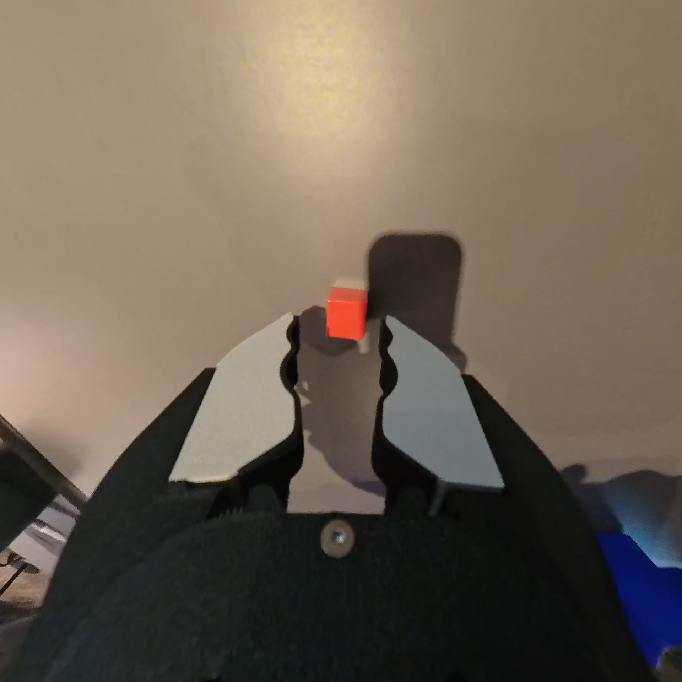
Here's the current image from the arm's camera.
Is the surface at (x=514, y=24) more distant from the camera than 7 cm?
Yes
Give the depth of the surface at (x=596, y=132) relative to the camera. Answer in centimetres.
11.9
Pick the farther one: the surface at (x=188, y=335) or the surface at (x=198, y=133).
surface at (x=188, y=335)
distance from camera to the surface at (x=23, y=474)? Answer in centimetres.
26.7
In the actual world, the surface at (x=23, y=474) is how far from the surface at (x=188, y=335)? Answer in centimetres.
25.1
Say the depth of the surface at (x=226, y=297). Answer in centimetres.
16.8
